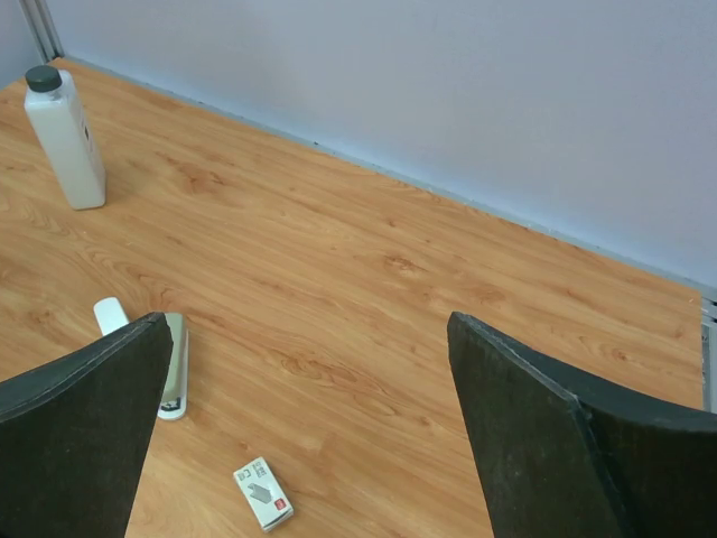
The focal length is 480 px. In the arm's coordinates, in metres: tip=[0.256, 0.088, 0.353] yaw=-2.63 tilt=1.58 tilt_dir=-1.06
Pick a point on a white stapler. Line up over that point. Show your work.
White stapler: pixel (108, 315)
Going straight down, the gripper lands: below the picture
Gap right in the picture ≈ -0.191 m
Gap up in the picture ≈ 0.201 m
Picture right, in the arm's axes = (cos(yaw), sin(yaw)) = (cos(-2.63), sin(-2.63)) = (-0.872, -0.490)
Picture up, in the arm's axes = (-sin(yaw), cos(yaw)) = (0.490, -0.872)
Move = gap right * picture right + gap up * picture up = -0.191 * (-0.872, -0.490) + 0.201 * (0.490, -0.872) = (0.265, -0.082) m
New position = tip + move = (0.256, 0.088) + (0.265, -0.082) = (0.521, 0.006) m
Length of the move = sqrt(0.265^2 + (-0.082)^2) = 0.277 m
Lined up before the move (within 0.02 m)? 0.277 >= 0.02, so no
